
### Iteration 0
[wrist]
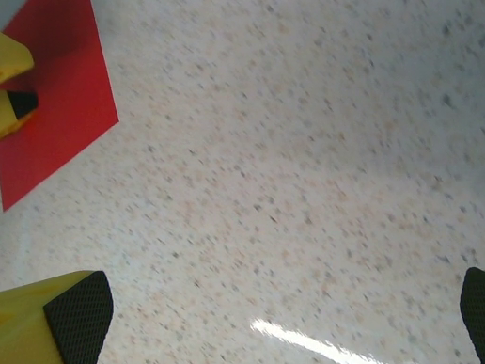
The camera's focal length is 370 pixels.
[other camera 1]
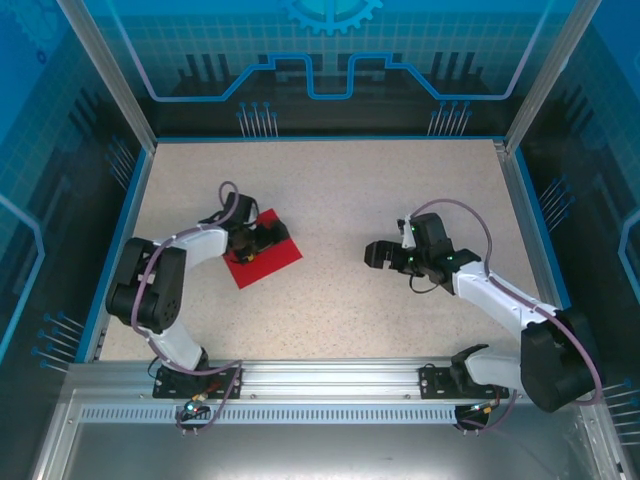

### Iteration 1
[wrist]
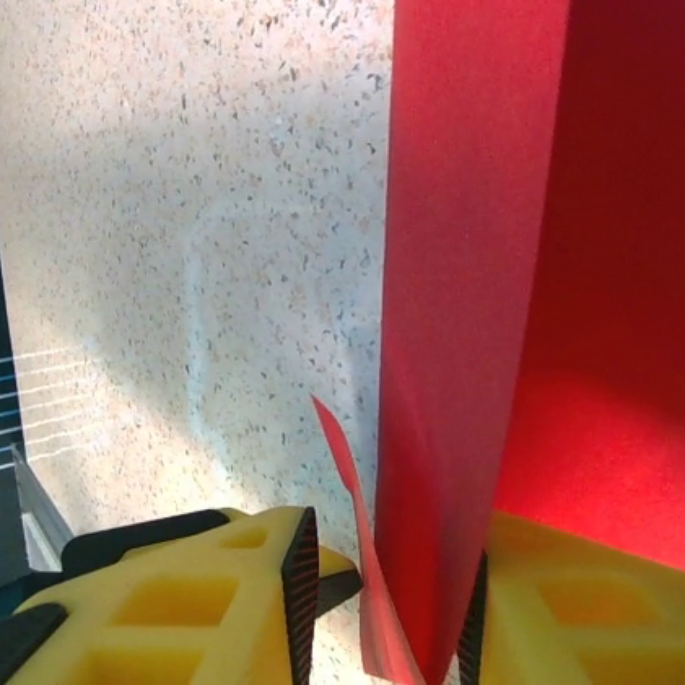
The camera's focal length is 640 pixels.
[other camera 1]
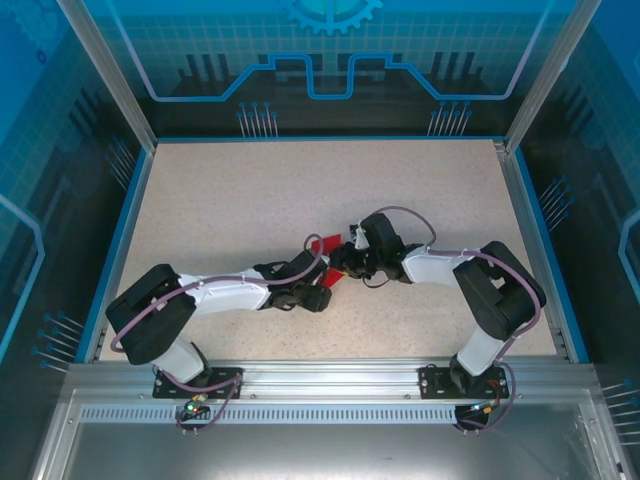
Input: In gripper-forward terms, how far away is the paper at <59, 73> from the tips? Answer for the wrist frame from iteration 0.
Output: about 10.0 in
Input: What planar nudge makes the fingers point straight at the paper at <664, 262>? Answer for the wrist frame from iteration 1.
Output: 1.7 in right, 1.4 in up
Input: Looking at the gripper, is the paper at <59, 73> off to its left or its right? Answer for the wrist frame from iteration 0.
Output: left
